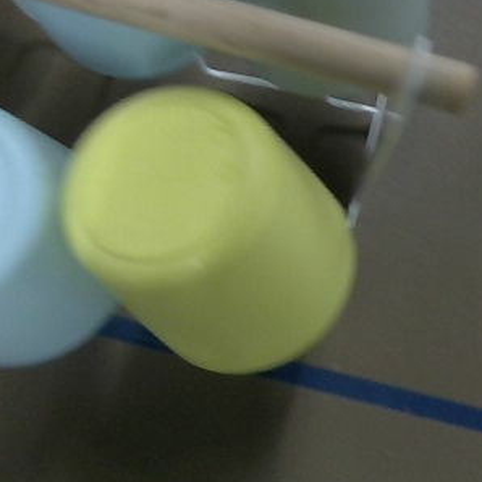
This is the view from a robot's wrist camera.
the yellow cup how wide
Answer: It's about 0.06 meters across.
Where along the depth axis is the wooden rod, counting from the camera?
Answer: Estimated at 0.18 meters.
